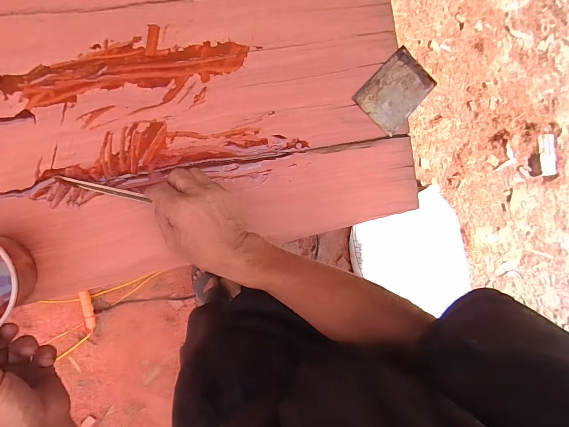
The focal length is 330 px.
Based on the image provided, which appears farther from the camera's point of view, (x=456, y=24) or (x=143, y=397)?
(x=456, y=24)

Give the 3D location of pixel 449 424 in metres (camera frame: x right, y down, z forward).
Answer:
(0.100, 0.129, 0.211)

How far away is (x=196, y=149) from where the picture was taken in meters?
0.412

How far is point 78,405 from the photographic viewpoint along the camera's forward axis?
1.186 meters

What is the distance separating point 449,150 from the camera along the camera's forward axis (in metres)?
1.653

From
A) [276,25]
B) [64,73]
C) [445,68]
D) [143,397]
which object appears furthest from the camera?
[445,68]

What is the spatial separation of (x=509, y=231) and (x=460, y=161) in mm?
463

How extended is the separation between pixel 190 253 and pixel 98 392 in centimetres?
128.3

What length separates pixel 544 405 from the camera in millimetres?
208

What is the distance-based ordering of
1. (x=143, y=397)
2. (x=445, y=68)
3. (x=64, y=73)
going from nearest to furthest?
(x=64, y=73)
(x=143, y=397)
(x=445, y=68)

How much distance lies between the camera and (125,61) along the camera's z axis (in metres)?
0.396

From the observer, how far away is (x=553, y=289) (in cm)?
182.8

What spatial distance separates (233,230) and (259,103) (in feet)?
0.623

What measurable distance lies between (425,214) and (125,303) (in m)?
1.482

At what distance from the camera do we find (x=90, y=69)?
0.385 m

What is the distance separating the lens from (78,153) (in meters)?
0.377

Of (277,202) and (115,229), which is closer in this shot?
(115,229)

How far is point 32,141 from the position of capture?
1.188 ft

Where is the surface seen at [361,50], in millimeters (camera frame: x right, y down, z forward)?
(106, -230, 474)

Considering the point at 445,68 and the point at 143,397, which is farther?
the point at 445,68

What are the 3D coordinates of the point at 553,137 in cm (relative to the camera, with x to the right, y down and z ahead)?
(134.0, -38.1, 178.6)

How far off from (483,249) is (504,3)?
4.369 feet

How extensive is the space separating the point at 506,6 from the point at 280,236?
2203 millimetres
